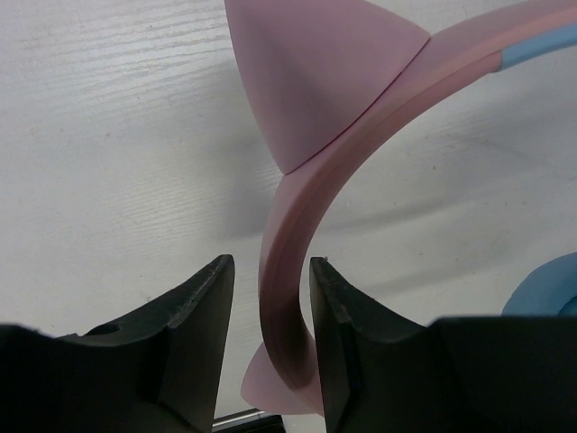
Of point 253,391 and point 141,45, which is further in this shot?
point 141,45

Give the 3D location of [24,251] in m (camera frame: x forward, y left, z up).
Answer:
(0.244, 0.182, -0.021)

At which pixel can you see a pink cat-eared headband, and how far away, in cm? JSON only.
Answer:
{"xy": [297, 207], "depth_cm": 9.5}

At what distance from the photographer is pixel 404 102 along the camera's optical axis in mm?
80

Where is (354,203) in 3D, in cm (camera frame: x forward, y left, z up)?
(26.8, -5.3, 1.4)

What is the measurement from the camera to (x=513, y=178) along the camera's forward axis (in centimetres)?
28.1

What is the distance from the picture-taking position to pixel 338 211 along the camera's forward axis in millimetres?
269

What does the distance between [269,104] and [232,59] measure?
14.3 centimetres

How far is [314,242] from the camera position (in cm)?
27.6

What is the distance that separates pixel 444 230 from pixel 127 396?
0.927 feet

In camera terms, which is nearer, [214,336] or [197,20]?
[214,336]

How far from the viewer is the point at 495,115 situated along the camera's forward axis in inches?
10.18

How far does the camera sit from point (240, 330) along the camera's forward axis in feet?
0.973

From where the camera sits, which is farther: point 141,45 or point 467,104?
point 467,104

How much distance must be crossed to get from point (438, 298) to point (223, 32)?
27.5 cm

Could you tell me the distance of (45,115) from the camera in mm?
215

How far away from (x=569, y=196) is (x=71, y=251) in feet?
1.309

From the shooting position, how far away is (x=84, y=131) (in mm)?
221
